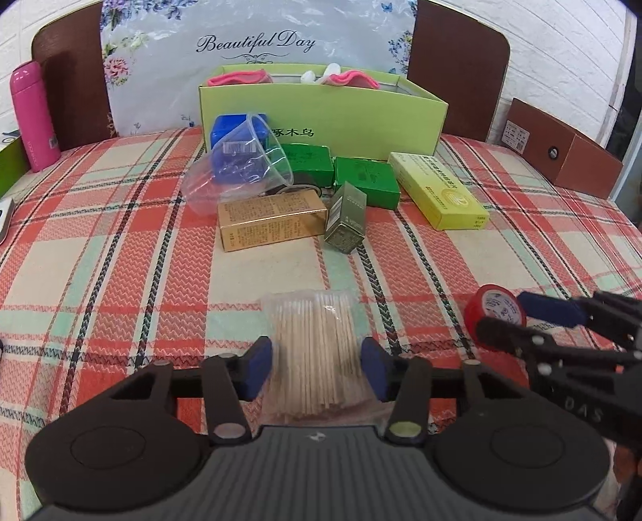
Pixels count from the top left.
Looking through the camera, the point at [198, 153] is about 32.2 cm away.
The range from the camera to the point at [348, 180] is 26.3 cm.
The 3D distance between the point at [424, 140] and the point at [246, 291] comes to 28.1 cm.
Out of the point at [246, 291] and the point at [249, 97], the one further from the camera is the point at [249, 97].
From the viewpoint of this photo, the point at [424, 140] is 32.4 cm away.
